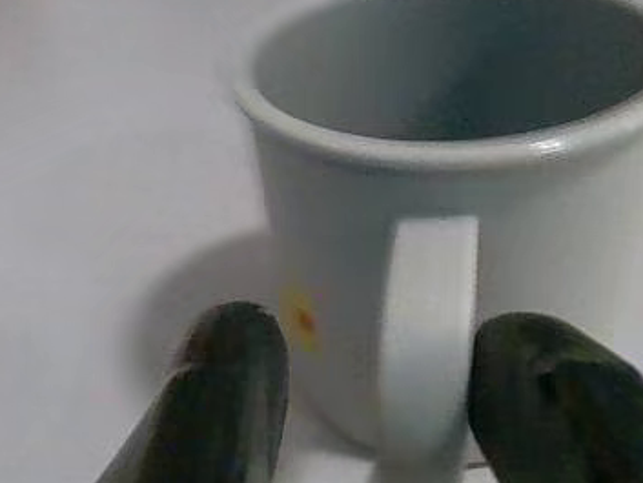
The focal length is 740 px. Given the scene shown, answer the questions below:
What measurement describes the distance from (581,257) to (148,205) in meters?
0.140

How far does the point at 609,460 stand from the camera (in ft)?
0.209

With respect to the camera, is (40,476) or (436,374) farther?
(40,476)

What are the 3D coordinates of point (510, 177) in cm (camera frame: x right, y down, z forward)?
(2.9, -1.0, 11.2)

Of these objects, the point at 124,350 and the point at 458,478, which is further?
the point at 124,350

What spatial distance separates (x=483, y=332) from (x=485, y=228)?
0.027 m

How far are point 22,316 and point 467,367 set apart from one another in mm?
138

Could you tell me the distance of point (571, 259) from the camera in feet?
0.434

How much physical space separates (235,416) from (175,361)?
0.047 feet

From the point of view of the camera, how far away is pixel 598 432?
0.066 meters

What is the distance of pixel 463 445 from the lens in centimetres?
9.5

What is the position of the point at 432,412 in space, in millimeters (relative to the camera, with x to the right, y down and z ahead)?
(14, 22, 92)

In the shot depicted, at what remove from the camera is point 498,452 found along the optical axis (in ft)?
0.280

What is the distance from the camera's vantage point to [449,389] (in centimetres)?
9.2

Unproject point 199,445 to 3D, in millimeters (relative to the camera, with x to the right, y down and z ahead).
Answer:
(-11, 18, 65)

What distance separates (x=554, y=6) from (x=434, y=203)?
7.3 centimetres

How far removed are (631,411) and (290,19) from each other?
126mm

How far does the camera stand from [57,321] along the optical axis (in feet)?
0.617

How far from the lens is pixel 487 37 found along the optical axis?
0.173m

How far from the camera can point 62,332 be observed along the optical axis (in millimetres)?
185
